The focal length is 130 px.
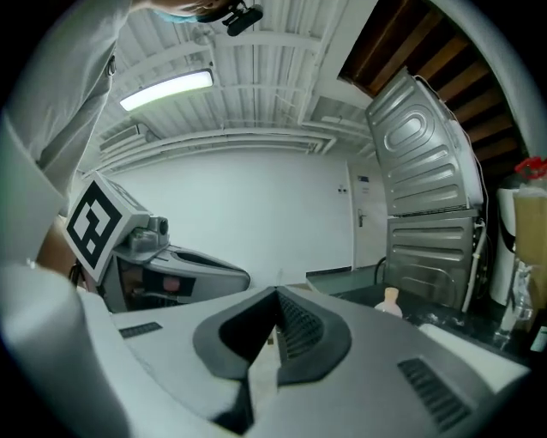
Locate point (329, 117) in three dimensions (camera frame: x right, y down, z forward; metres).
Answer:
(0.761, -1.399, 1.422)

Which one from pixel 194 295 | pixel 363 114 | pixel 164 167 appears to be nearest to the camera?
pixel 194 295

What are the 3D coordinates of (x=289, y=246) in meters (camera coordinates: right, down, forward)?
(0.254, 0.434, 2.032)

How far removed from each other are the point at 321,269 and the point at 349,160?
7.120 feet

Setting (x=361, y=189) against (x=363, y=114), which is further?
(x=361, y=189)

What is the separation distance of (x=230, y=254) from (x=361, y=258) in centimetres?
236.9

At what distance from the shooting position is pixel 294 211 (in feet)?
6.828

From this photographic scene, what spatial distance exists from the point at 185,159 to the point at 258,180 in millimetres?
1454

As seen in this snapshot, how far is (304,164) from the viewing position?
7.093 ft

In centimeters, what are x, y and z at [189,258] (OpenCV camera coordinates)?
(-10.1, 4.7, 13.5)

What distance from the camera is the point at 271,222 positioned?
203.6cm

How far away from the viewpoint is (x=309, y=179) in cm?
214.6

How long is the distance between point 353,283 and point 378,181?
2171 millimetres

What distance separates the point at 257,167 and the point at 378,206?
8.214ft

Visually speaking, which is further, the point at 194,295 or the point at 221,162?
the point at 221,162

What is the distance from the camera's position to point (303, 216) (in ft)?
6.849

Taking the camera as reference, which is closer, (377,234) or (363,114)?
(363,114)

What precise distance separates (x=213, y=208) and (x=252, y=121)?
1.551 m

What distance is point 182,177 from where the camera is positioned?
1977mm

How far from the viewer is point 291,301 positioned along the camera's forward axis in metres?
0.077

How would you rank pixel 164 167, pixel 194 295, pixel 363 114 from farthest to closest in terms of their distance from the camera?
pixel 164 167 > pixel 363 114 > pixel 194 295

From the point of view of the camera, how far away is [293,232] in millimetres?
2054

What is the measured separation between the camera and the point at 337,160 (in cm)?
222.1
